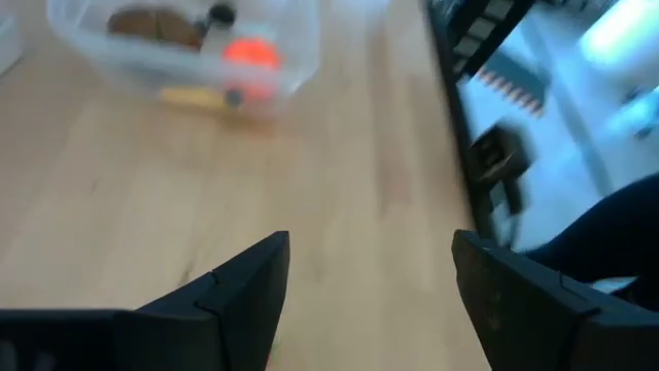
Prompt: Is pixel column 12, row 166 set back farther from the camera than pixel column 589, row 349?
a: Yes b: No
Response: a

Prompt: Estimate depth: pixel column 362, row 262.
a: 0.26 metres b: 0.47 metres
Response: a

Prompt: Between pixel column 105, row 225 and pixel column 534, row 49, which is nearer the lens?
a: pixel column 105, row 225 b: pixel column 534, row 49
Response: a

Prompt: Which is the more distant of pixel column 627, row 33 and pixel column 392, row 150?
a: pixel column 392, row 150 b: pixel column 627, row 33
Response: b

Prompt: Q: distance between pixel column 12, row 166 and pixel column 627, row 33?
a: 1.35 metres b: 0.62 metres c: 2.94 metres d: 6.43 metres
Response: c

